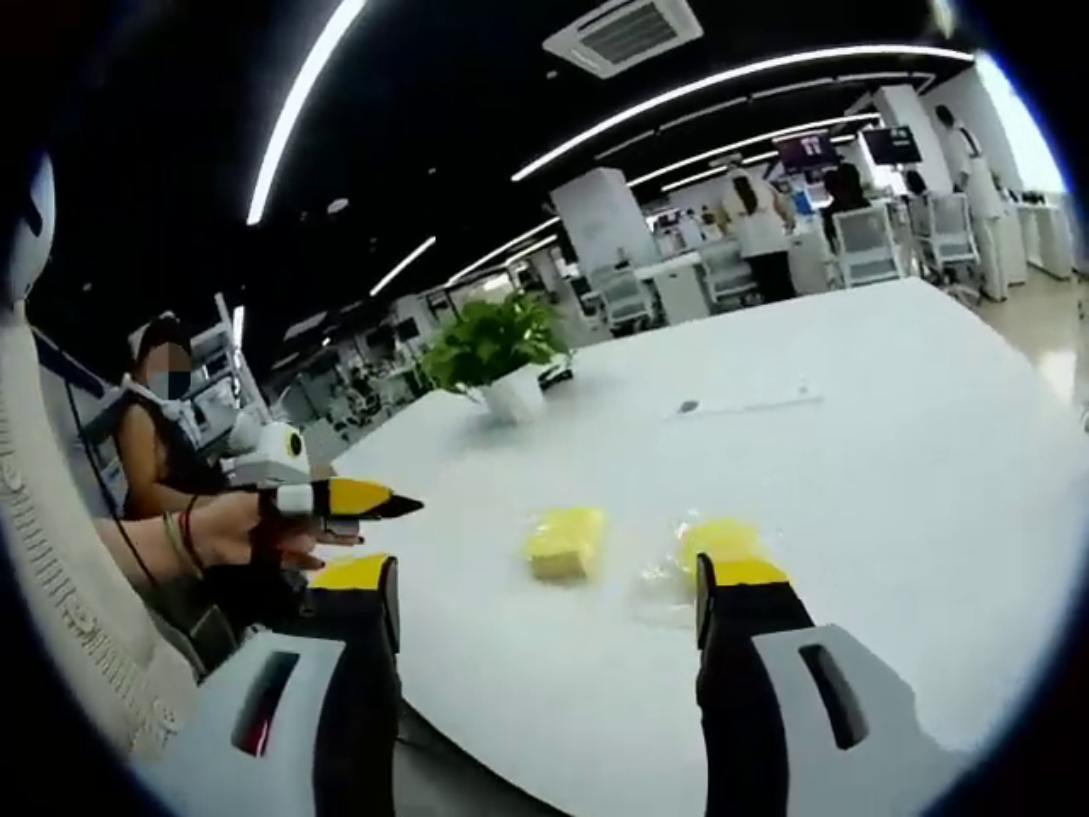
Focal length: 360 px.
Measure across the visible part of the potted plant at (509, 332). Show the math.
Physical size: about 26.8 cm
Edges: (478, 391), (528, 296)
Size in pixels = sqrt((528 - 478)^2 + (391 - 296)^2) = 107 px
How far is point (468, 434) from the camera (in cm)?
101.1
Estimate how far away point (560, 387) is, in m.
1.055
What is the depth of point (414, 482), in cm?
85.2
